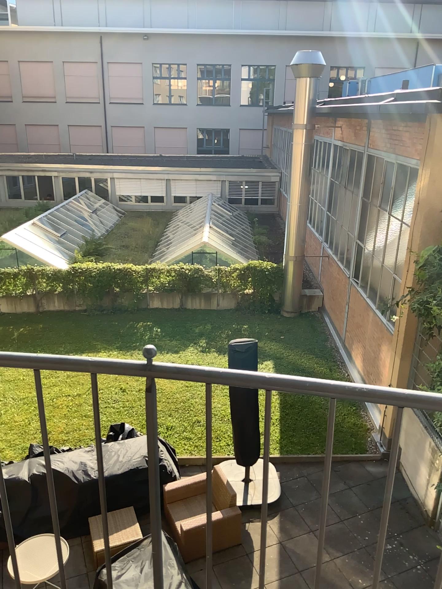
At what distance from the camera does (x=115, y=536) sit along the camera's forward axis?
1176 millimetres

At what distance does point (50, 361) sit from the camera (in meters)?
1.04

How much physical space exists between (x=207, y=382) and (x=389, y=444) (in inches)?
15.5

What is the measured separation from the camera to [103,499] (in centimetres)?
115

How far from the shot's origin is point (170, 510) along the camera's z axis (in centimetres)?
115

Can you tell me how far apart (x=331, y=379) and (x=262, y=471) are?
24.3 inches

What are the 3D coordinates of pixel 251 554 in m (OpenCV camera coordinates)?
(0.07, 0.60, 1.13)

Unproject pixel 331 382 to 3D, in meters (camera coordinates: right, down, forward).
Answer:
(0.21, 0.17, 0.95)

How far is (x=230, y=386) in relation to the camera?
3.32 feet

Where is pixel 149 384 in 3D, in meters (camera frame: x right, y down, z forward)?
(-0.15, 0.19, 1.04)

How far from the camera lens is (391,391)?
930 mm

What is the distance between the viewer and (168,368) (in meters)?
1.02

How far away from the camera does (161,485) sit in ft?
3.73

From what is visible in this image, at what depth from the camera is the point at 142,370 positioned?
1.02 meters
